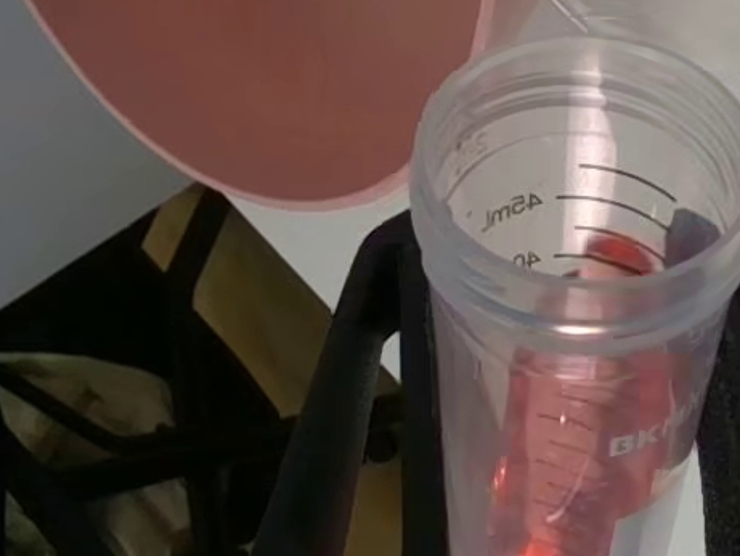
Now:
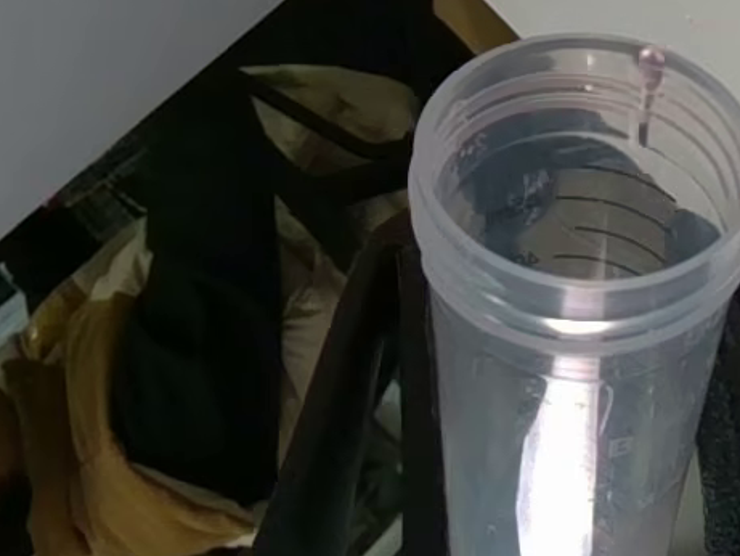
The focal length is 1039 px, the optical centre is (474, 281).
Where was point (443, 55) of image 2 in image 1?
[206, 356]
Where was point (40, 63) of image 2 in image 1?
out of view
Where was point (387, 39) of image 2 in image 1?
[145, 332]
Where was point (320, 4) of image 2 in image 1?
[76, 293]
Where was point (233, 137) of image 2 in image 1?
out of view
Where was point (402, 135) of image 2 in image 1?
[153, 430]
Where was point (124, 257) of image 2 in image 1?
out of view
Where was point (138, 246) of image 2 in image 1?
out of view
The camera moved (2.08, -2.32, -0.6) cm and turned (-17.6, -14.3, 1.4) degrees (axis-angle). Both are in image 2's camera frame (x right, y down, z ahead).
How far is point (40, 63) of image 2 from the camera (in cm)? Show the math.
Match in image 1: out of view, so can't triangulate
Depth ≈ 55.5 cm
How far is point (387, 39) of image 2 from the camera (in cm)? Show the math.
Match in image 1: (145, 332)
Lens distortion: small
With the camera's turn undone = (145, 332) rotated by (17.6, 14.3, -1.4) degrees = (408, 15)
Parallax in y = 15 − 39 = -24 px
Pixels from centre = 15 − 281 = -266 px
Depth = (focal length × move down − pixels from centre × move ahead) ÷ parallax = (1039 × (-2.32) − (-266) × (-0.6)) ÷ (-24) = (-2410.48 − 159.6) ÷ (-24) = -2570.08 ÷ (-24) = 107.1 cm
